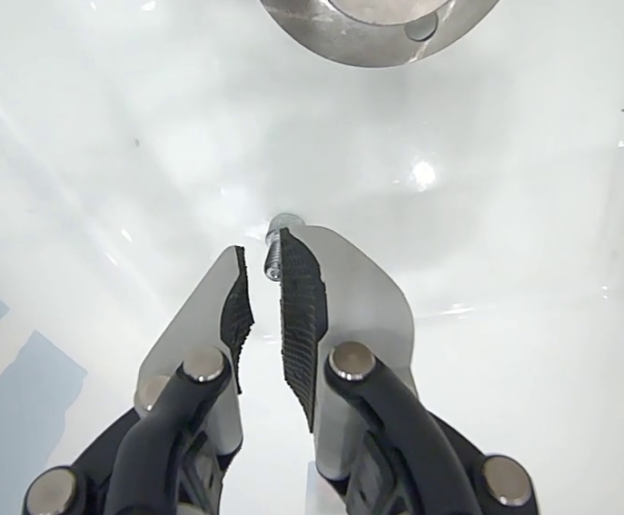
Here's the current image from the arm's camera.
Prompt: Which of the two, the spot at <422, 467> or the spot at <196, 77>, is further from the camera?
Response: The spot at <196, 77>

Prompt: Which of the two, the spot at <458, 106> or the spot at <372, 463>, is further from the camera?
Response: The spot at <458, 106>

Prompt: Which of the two, the spot at <357, 212> or the spot at <388, 337>, is further from the camera?
Response: The spot at <357, 212>

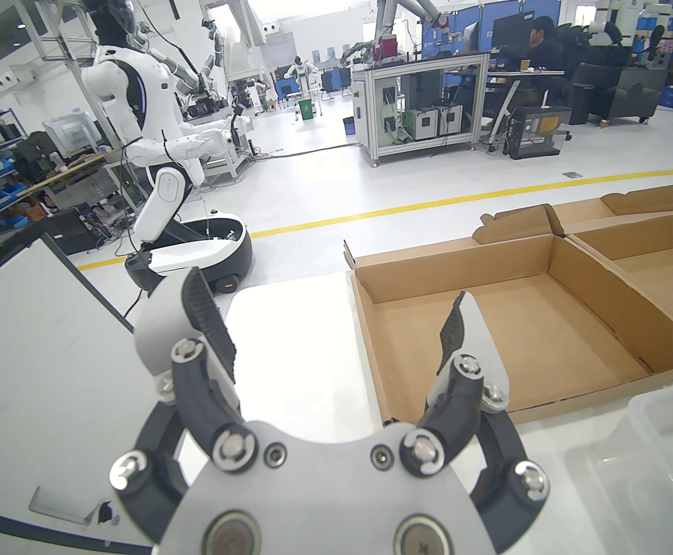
Prompt: Which of the two, the spot at <588, 148> or the white panel at <57, 337>, is further from the camera?
Response: The spot at <588, 148>

Prompt: Which of the two, the spot at <405, 61> or the spot at <596, 189>, is further from the camera?
Response: The spot at <405, 61>

Prompt: Which of the two, the spot at <343, 203> or the spot at <122, 218>, is further from the camera?
Response: The spot at <122, 218>

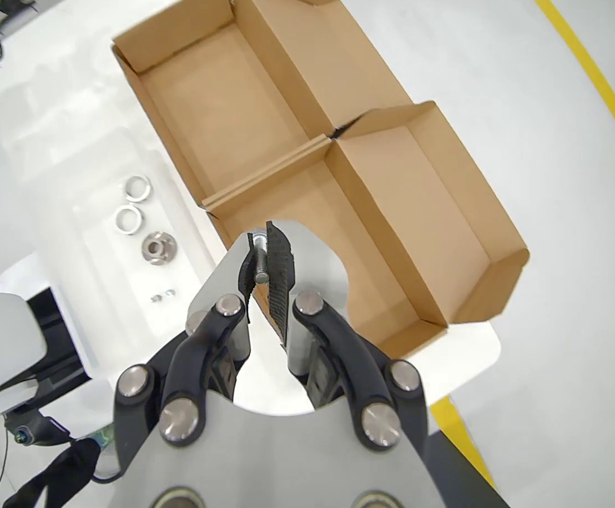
Prompt: Which of the two, the spot at <129, 14> or the spot at <0, 165>, is further from the camera?
Response: The spot at <0, 165>

Prompt: Which of the two, the spot at <80, 25> or the spot at <539, 33>, is further from the camera?
Response: The spot at <539, 33>

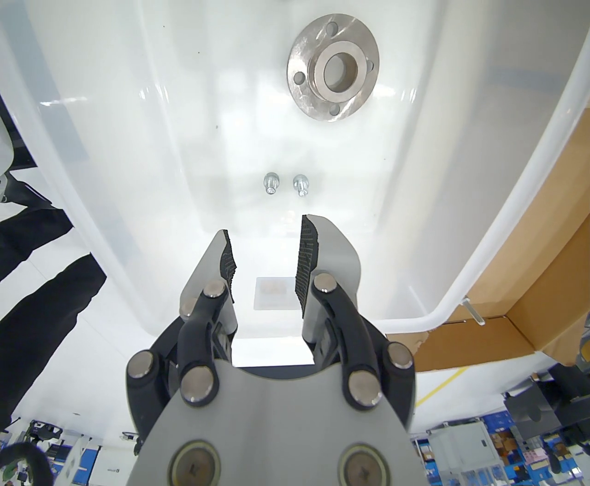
Prompt: Which of the two, the metal flange at <332, 74> or the spot at <73, 426>, is further from the camera?
Response: The spot at <73, 426>

Prompt: Which of the two, the spot at <102, 3> or the spot at <273, 455>, is further from the camera?
Response: The spot at <102, 3>

